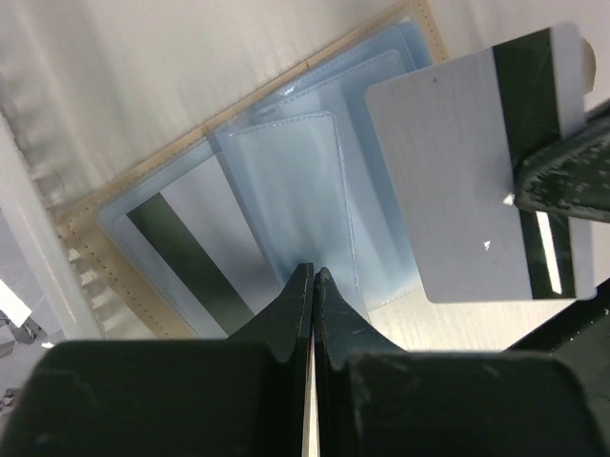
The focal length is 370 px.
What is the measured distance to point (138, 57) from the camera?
0.121 meters

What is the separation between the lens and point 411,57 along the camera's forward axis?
5.96 inches

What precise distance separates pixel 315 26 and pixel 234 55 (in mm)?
33

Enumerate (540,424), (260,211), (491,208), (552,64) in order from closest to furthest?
(540,424) < (552,64) < (491,208) < (260,211)

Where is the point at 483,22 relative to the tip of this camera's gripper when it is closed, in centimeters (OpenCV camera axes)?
(7.5, -11.0, 1.2)

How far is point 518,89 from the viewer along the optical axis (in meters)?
0.096

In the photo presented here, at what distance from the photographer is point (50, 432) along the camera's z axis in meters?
0.029

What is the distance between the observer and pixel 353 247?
0.512 feet

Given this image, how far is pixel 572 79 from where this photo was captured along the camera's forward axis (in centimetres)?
9.1

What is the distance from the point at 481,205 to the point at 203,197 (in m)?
0.095

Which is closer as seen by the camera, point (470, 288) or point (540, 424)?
point (540, 424)

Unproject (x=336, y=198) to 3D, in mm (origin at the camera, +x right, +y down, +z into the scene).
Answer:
(11, -12, 149)

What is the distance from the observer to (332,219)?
15.0cm

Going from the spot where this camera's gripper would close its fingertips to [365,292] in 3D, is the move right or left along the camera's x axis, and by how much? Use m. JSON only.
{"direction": "right", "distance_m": 0.024}

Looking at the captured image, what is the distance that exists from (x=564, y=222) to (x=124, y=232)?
0.143m

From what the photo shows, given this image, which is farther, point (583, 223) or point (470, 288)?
point (470, 288)

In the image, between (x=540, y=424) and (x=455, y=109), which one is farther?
(x=455, y=109)

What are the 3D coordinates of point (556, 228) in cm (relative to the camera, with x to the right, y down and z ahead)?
(7.3, 0.0, 11.0)

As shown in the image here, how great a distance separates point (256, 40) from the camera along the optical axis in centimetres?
13.2

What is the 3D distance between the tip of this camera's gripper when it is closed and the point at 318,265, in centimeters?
0.7

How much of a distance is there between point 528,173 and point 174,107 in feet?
0.371

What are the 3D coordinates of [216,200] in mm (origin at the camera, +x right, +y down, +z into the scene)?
(-35, -11, 139)

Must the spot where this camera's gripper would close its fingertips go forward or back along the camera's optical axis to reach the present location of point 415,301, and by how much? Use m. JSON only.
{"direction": "forward", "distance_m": 0.032}

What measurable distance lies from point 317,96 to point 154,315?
0.339 ft

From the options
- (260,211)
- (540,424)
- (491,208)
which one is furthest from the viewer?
(260,211)

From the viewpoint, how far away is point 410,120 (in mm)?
110

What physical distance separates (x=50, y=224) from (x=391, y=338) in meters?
0.148
